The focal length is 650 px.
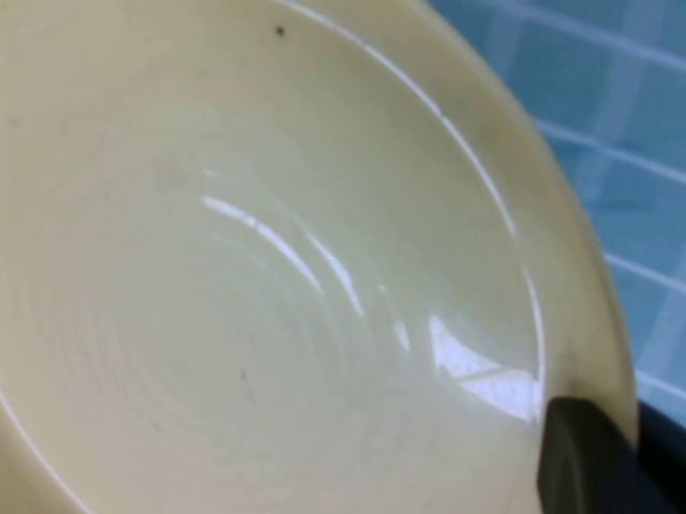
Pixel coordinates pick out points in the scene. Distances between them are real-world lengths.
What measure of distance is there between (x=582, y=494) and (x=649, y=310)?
9.17 inches

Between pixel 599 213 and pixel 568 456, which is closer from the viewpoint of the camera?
pixel 568 456

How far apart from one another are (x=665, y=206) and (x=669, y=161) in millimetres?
19

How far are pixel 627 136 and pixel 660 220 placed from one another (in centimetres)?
3.9

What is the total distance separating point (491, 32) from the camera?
0.946ft

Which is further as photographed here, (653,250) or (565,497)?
(653,250)

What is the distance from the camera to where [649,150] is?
0.28 metres

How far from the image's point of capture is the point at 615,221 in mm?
287

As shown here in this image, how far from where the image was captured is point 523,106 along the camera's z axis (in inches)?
11.38

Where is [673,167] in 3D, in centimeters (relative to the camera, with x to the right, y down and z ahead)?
(14.6, -4.3, 28.2)

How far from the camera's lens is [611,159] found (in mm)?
285

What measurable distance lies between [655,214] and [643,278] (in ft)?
0.09

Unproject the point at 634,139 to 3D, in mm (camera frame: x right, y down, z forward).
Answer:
(130, -55, 283)

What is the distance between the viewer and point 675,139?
28.1 centimetres

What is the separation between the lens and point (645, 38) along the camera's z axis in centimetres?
27.9

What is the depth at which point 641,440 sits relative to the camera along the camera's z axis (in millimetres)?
97

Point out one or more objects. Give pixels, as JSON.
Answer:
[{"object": "yellow plate", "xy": [268, 268]}]
